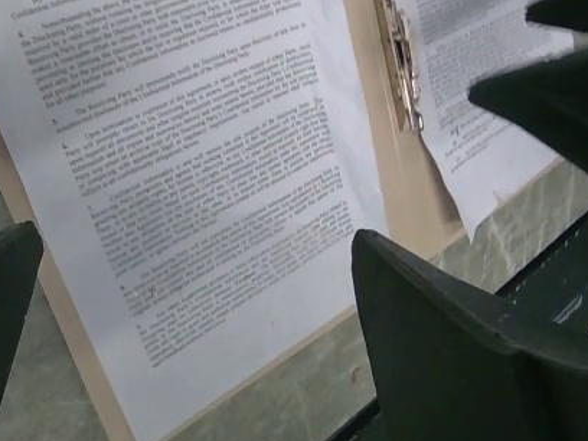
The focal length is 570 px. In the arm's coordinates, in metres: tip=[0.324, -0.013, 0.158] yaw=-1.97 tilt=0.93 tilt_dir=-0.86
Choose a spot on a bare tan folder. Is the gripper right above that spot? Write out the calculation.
Bare tan folder: pixel (425, 225)
Where the gripper would land: (49, 188)
Offset right in the image ≈ 0.281 m
Offset up in the image ≈ -0.041 m
Image right, in the arm's axes = (cos(yaw), sin(yaw)) = (cos(-1.97), sin(-1.97)) = (-0.389, -0.921)
Image up, in the arm's axes = (-sin(yaw), cos(yaw)) = (0.921, -0.389)
Move = offset right × image right + offset up × image up = 0.281 × (-0.389, -0.921) + (-0.041) × (0.921, -0.389) = (-0.147, -0.243) m
New position = tip + move = (0.324, -0.013) + (-0.147, -0.243) = (0.177, -0.256) m
Distance to move = √((-0.147)² + (-0.243)²) = 0.284 m
Lined up (within 0.02 m)? 0.284 ≥ 0.02, so no
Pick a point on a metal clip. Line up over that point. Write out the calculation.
Metal clip: pixel (394, 23)
Where the gripper would land: (49, 188)
Offset right in the image ≈ 0.232 m
Offset up in the image ≈ 0.102 m
Image right, in the arm's axes = (cos(yaw), sin(yaw)) = (cos(-1.97), sin(-1.97)) = (-0.389, -0.921)
Image up, in the arm's axes = (-sin(yaw), cos(yaw)) = (0.921, -0.389)
Move = offset right × image right + offset up × image up = 0.232 × (-0.389, -0.921) + 0.102 × (0.921, -0.389) = (0.004, -0.253) m
New position = tip + move = (0.324, -0.013) + (0.004, -0.253) = (0.328, -0.266) m
Distance to move = √(0.004² + (-0.253)²) = 0.253 m
Already lined up (within 0.02 m)? 0.253 ≥ 0.02, so no
